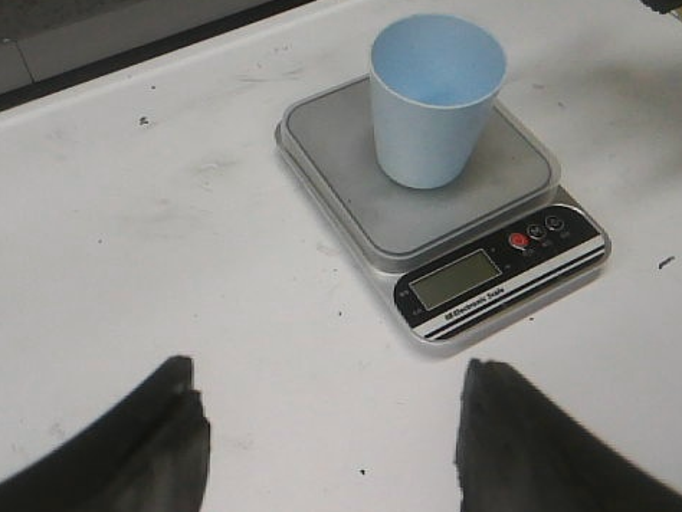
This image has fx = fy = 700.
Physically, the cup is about 3.9 in in length.
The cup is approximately 2.6 in in width.
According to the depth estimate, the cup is 16.6 in from the camera.
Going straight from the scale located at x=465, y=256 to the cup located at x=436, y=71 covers 4.4 in.
